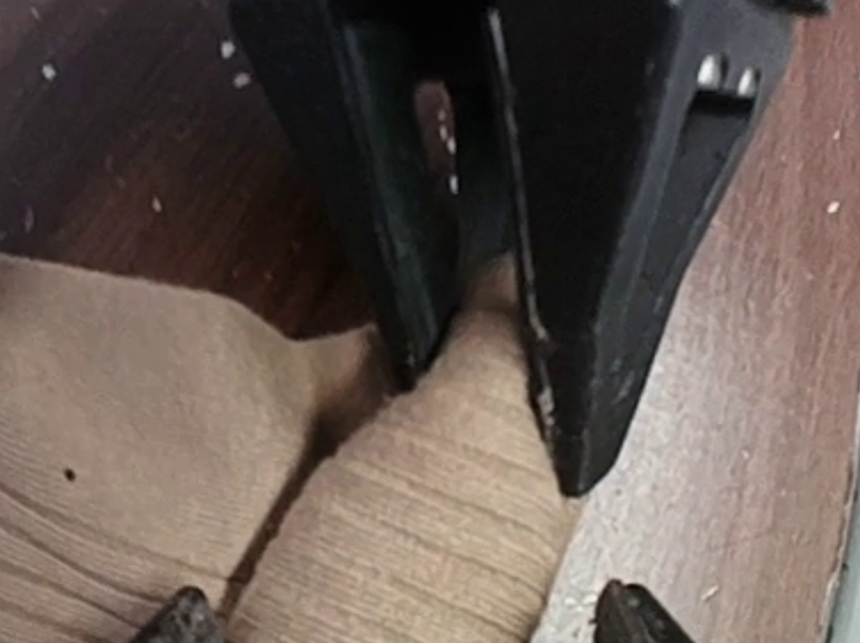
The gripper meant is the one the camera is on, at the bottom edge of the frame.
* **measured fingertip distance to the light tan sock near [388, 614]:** 7 mm
